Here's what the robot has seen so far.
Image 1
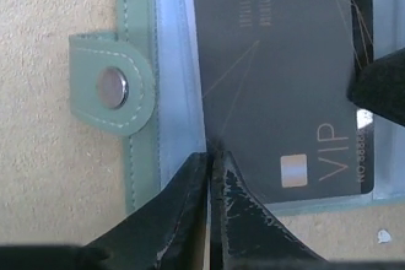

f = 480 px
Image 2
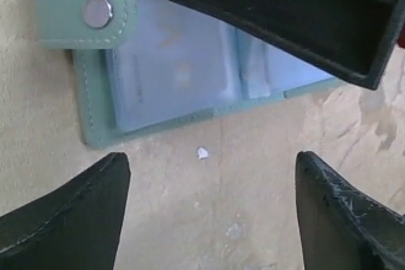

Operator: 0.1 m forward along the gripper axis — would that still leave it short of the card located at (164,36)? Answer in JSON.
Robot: {"result": false}
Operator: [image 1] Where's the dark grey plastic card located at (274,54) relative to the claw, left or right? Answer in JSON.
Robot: {"result": "right"}
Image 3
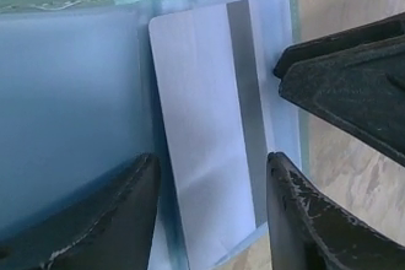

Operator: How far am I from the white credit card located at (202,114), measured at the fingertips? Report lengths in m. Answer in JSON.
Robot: {"result_m": 0.018}
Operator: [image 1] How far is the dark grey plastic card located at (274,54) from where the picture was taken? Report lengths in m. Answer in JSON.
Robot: {"result_m": 0.149}
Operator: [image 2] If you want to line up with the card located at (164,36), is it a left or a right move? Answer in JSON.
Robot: {"result": "left"}
